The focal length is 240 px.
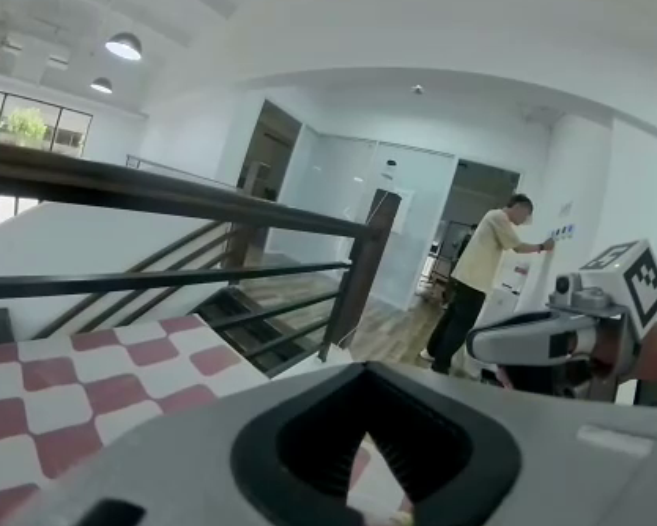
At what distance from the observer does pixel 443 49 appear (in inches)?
45.38

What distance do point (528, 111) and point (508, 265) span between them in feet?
7.336

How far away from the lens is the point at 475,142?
8.827ft

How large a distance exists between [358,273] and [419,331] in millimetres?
1819

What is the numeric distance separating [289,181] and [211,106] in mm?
1713

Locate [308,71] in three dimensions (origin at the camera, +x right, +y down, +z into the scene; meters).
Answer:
(-0.225, -1.699, 1.767)

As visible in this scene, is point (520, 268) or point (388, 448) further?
point (520, 268)

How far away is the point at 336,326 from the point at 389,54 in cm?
200.9

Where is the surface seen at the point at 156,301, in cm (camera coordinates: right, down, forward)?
(-148.8, 34.2, 186.1)

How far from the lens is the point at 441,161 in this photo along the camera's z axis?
3067 mm

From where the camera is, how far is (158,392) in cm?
30.5

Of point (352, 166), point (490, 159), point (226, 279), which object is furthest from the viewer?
point (352, 166)

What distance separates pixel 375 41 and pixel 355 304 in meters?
2.054

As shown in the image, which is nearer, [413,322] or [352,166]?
[413,322]

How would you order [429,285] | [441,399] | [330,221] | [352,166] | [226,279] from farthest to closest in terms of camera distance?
[429,285] > [352,166] > [330,221] > [226,279] > [441,399]

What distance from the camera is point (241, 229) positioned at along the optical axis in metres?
2.377

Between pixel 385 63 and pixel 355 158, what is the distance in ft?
7.782

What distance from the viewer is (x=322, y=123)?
383.6 centimetres

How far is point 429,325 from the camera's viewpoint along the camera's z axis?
3.122m

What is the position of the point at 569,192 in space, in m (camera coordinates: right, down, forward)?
(1.978, -0.568, 1.338)

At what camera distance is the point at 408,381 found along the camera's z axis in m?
0.085

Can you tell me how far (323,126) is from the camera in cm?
383.7

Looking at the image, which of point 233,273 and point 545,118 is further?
point 545,118
